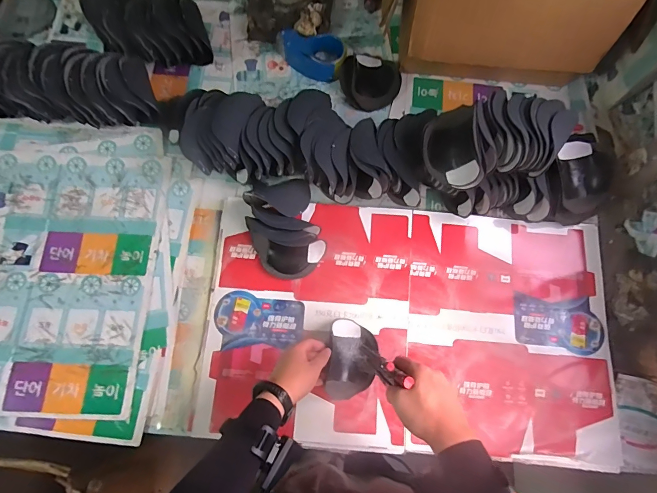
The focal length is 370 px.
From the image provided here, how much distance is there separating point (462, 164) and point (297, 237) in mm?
332

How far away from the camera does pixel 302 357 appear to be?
1.875ft

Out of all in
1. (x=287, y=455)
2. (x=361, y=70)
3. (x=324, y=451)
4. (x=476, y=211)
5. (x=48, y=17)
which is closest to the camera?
(x=287, y=455)

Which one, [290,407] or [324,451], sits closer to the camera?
[290,407]

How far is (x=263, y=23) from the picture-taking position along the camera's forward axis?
0.929 m

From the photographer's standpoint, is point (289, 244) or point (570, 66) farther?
point (570, 66)

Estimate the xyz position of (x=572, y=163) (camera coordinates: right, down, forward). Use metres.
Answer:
(0.498, -0.169, 0.737)

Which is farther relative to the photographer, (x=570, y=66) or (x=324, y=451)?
(x=570, y=66)

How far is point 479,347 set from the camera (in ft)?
2.343

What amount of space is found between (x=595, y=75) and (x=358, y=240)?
0.748 metres

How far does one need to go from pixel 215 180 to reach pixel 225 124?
0.129 metres

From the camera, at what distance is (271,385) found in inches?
20.89

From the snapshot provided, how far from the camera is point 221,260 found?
2.481ft

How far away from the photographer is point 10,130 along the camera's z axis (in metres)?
0.854

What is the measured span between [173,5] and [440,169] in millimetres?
710

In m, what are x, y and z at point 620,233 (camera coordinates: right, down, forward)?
(0.647, -0.029, 0.797)

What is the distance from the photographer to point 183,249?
2.545 feet

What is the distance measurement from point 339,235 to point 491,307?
0.343m

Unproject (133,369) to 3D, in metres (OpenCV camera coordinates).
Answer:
(-0.372, 0.235, 0.703)

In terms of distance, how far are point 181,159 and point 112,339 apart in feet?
1.326

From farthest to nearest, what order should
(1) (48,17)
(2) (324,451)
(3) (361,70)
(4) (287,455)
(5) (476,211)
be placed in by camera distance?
(1) (48,17), (3) (361,70), (5) (476,211), (2) (324,451), (4) (287,455)

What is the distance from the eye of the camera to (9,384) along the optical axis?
698 millimetres

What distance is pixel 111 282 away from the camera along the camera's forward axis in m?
0.756
